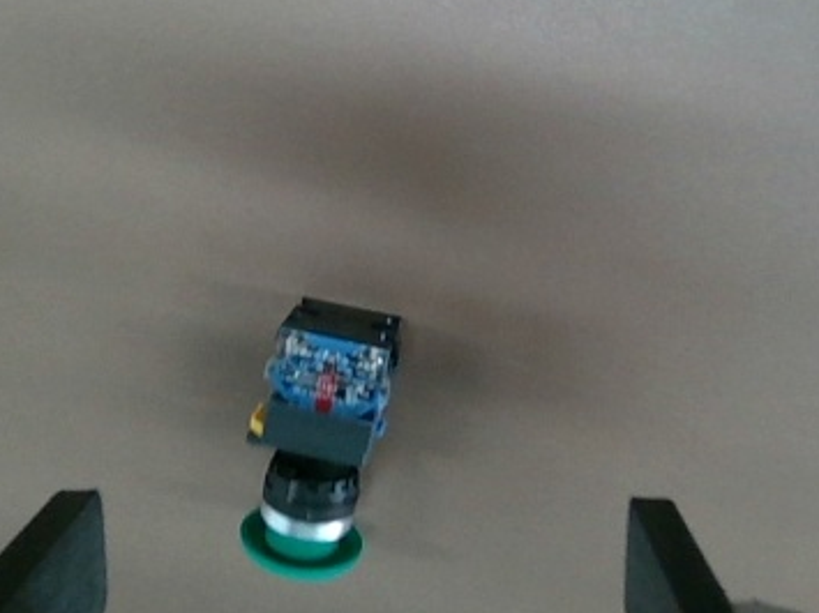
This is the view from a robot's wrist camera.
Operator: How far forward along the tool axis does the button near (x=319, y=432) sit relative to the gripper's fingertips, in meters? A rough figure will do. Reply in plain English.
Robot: Depth-wise, along the approach, the button near (x=319, y=432) lies in front of the fingers by 0.09 meters.
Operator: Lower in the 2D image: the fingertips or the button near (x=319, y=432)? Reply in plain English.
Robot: In the 2D image, the fingertips appear lower than the button near (x=319, y=432).
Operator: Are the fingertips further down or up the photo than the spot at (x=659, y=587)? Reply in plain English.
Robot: In the photo, the fingertips appear further up.
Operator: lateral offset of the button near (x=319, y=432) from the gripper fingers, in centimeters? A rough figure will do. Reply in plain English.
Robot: Laterally, the button near (x=319, y=432) lies away from the gripper tips by 2 centimeters to the left.
